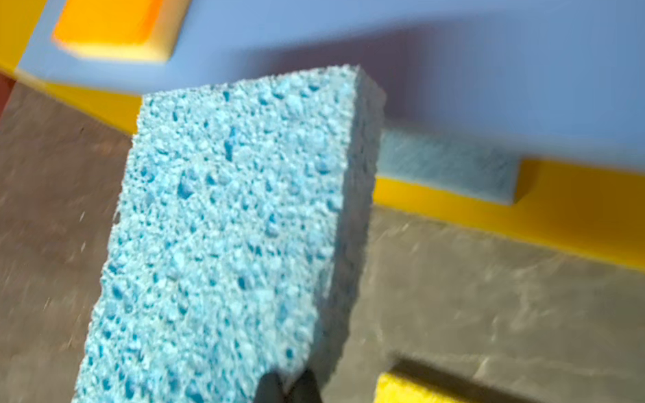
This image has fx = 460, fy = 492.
Query: I need to know: is the spot at pixel (400,273) nearer the camera than the spot at pixel (563,143) is? Answer in JSON.
Result: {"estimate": false}
Query: How far back from the lens is the spot at pixel (332,40)? Give it in centimetres. Round it. Answer in JSON.
Result: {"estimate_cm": 16}
Query: Estimate how far from the lens the spot at pixel (596,142) is. Give it in centimetres. Round it. Answer in JSON.
Result: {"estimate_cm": 12}
Query: How far is the spot at pixel (535,251) from where the picture was taken? Give it in centimetres. Round it. Answer in JSON.
Result: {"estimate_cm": 25}
Query: How far from the camera would you say the spot at pixel (328,96) is? Give it in centimetres. Round it. Answer in JSON.
Result: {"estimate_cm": 10}
Query: Checking: how far is the spot at pixel (535,251) from the spot at pixel (332,40)? Give it in centimetres. Round it. Answer in JSON.
Result: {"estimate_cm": 16}
Query: Range to the spot at pixel (497,387)? Give it in centimetres. Round it. Answer in JSON.
Result: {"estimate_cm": 25}
